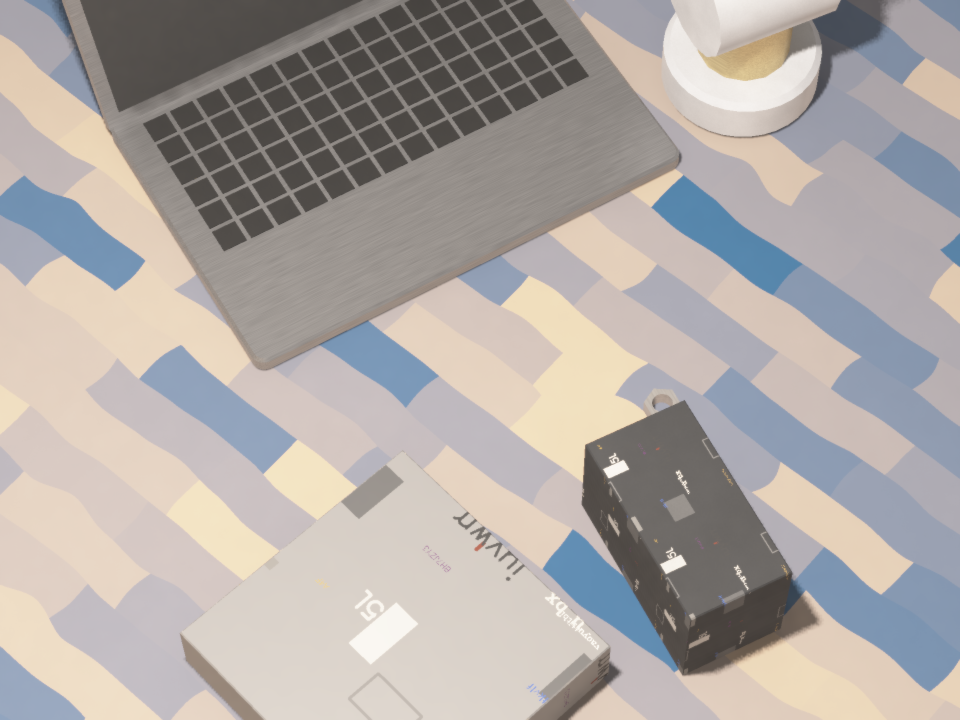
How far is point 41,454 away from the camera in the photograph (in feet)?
5.23

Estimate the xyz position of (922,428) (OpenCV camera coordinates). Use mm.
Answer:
(264, 41, 1600)

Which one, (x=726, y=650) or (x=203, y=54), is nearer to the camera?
(x=726, y=650)

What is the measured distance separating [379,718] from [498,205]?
14.22 inches

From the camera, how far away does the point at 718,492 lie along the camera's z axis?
1.50 meters

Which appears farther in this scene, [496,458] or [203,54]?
[203,54]

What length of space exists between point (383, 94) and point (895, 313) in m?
0.35

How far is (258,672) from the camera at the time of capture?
4.856 feet

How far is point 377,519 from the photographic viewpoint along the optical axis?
1.53 metres

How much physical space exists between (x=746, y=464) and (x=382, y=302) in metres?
0.24

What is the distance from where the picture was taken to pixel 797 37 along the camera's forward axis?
170.4 centimetres

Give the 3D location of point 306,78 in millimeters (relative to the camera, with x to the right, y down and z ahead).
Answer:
(-111, -180, 1717)

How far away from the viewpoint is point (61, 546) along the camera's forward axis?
1.56 metres

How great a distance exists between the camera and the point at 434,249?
1652 millimetres

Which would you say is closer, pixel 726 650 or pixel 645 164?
pixel 726 650

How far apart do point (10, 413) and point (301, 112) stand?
0.887 feet

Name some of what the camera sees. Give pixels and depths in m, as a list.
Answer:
- box (395, 620): 1.495 m

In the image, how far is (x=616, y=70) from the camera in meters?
1.72
